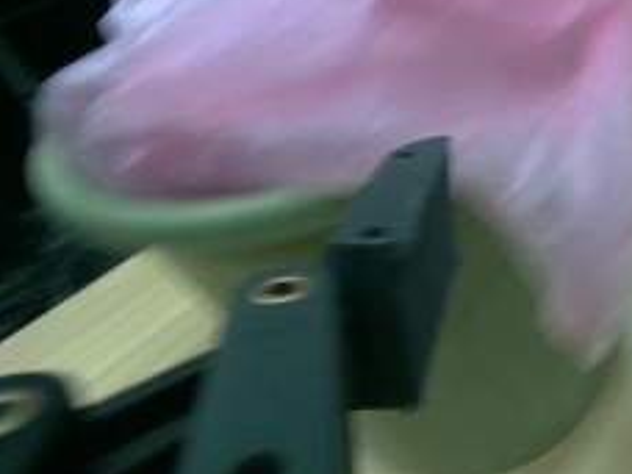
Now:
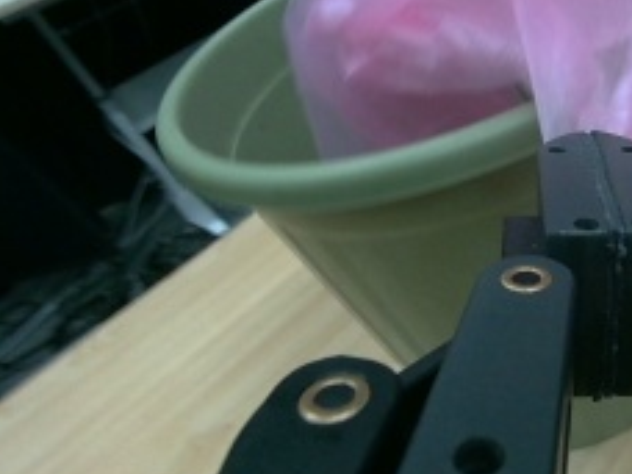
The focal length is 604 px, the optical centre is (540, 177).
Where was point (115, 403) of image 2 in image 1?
hidden
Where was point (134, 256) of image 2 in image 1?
[59, 261]
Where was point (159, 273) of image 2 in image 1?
[85, 280]
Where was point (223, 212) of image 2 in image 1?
hidden
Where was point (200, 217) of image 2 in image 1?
hidden
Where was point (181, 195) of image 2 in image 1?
hidden
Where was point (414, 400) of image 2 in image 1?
on the gripper
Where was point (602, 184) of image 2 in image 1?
moved
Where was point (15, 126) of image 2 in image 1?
out of view
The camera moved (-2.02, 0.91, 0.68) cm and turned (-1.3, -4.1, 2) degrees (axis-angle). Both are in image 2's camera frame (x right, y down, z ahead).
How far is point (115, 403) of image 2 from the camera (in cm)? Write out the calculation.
Same point in image 1: hidden, so can't triangulate
Depth ≈ 38.6 cm
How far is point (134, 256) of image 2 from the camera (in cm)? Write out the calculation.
Same point in image 1: (59, 261)
Lens distortion: too large to triangulate
Depth ≈ 166.1 cm
